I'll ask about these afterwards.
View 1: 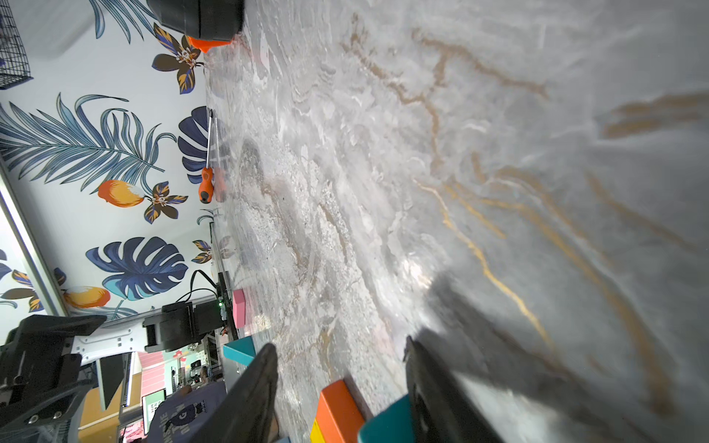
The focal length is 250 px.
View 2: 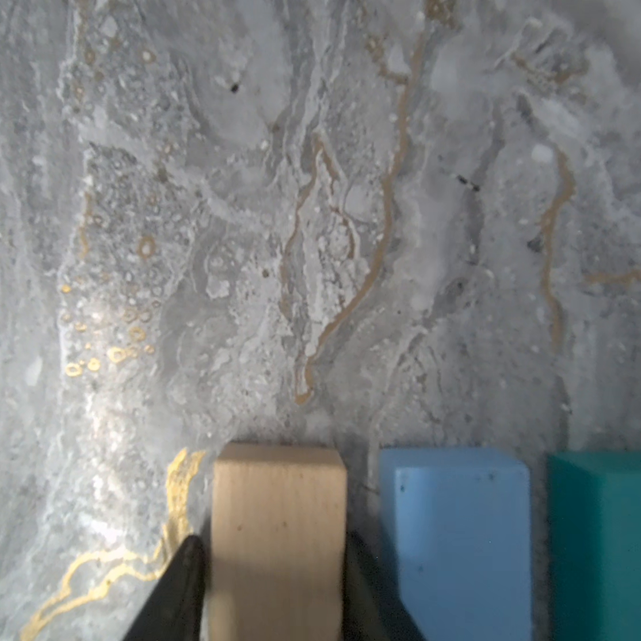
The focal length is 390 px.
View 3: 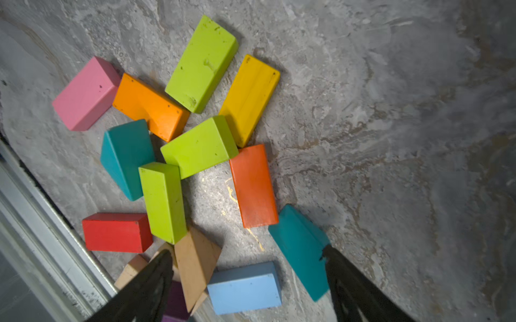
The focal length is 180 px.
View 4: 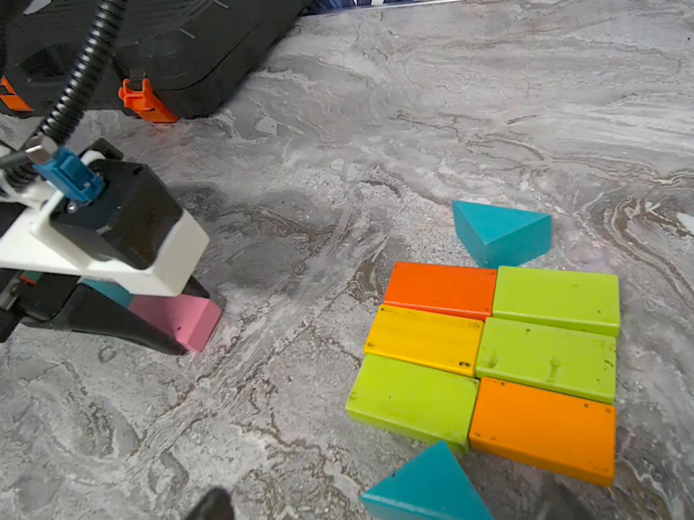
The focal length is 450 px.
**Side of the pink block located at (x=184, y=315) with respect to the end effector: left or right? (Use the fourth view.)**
left

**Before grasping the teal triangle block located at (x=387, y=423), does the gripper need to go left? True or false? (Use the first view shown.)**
false

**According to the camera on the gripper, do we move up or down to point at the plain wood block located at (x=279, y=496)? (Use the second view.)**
up

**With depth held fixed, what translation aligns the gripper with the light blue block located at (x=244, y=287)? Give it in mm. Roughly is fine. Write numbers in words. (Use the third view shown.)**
left by six millimetres / down by seventy-three millimetres

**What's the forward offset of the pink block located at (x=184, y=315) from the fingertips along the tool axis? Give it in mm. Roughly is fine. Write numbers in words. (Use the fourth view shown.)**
one hundred seventy-four millimetres

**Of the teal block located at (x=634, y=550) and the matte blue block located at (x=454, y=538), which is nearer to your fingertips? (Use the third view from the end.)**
the matte blue block

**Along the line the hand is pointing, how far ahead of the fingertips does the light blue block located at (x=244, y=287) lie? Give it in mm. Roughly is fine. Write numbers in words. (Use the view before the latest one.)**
twenty-eight millimetres

